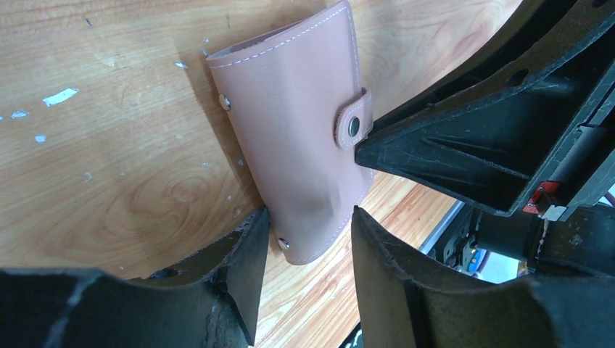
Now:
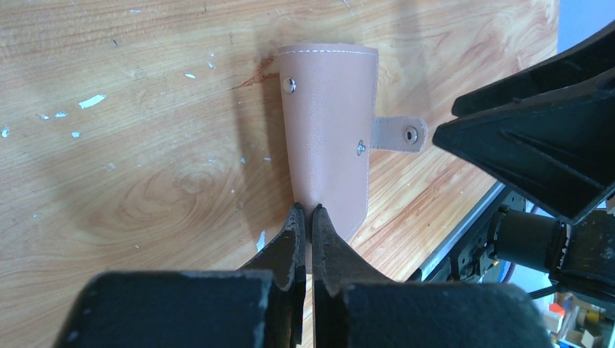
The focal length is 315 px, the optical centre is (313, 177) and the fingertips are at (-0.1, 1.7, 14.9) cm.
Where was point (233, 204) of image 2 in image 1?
[229, 211]
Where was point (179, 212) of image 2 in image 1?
[170, 224]
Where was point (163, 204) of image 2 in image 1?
[151, 216]
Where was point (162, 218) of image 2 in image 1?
[151, 233]
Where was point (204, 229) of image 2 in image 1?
[199, 242]
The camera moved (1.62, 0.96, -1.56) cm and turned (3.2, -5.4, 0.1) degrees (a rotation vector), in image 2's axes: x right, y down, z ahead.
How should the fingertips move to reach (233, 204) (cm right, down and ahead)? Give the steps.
Match in image 1: (229, 211)
Lens distortion: small
Corrected for the turn = (229, 211) rotated by (-3.2, 5.4, -0.1) degrees = (260, 228)
Parallax in x = 260 - 233 = 27 px
Pixels from centre = 260 - 313 = -53 px
Depth = (focal length * move right - pixels from centre * move ahead) / parallax = (315 * 1.62 - (-53) * (-1.56)) / 27 = (510.3 - 82.68) / 27 = 427.62 / 27 = 15.8 cm
Right of the camera = (x - centre x) * depth / focal length = (233 - 313) * 15.8 / 315 = -4.0 cm
Down from the camera = (y - centre y) * depth / focal length = (204 - 177) * 15.8 / 315 = 1.4 cm
From the fingertips = (right, down, depth) - fingertips = (-4.0, 1.4, 15.8) - (-0.1, 1.7, 14.9) = (-3.9, -0.3, 0.9) cm
Between the fingers? maybe
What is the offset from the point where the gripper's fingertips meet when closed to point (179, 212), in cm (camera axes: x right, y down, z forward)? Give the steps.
Match in image 1: (170, 224)
Lens distortion: small
Corrected for the turn = (170, 224) rotated by (-3.2, 5.4, -0.1) degrees = (203, 240)
Parallax in y = 240 - 212 = 28 px
Pixels from centre = 240 - 177 = 63 px
Depth = (focal length * move down - pixels from centre * move ahead) / parallax = (315 * 0.96 - 63 * (-1.56)) / 28 = (302.4 - (-98.28)) / 28 = 400.68 / 28 = 14.3 cm
Right of the camera = (x - centre x) * depth / focal length = (179 - 313) * 14.3 / 315 = -6.1 cm
Down from the camera = (y - centre y) * depth / focal length = (212 - 177) * 14.3 / 315 = 1.6 cm
From the fingertips = (right, down, depth) - fingertips = (-6.1, 1.6, 14.3) - (-0.1, 1.7, 14.9) = (-6.0, -0.1, -0.6) cm
Between the fingers? no
